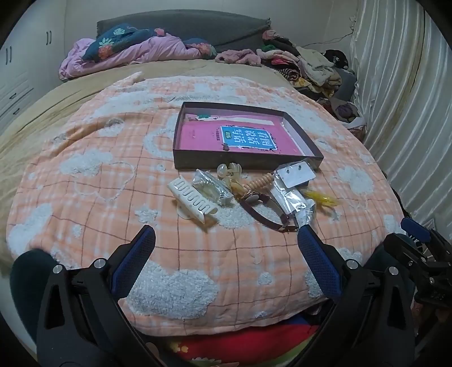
How far is the shallow dark box located at x=300, y=132 away from the white hair clip located at x=193, y=199?
A. 0.337 m B. 0.183 m C. 0.623 m
A
How far is the blanket located at x=112, y=175 away from the pink book located at x=243, y=139?
A. 0.183 m B. 0.280 m
B
How far is the dark-strapped watch located at x=264, y=207 away from the bag located at x=295, y=175?
A. 0.079 m B. 0.162 m
A
Quick one: depth of the blanket located at x=112, y=175?
A. 0.130 m B. 0.258 m C. 0.515 m D. 0.065 m
B
I'm wondering whether the white hair clip located at x=193, y=199 is less wide than 0.07 m.
A. No B. Yes
B
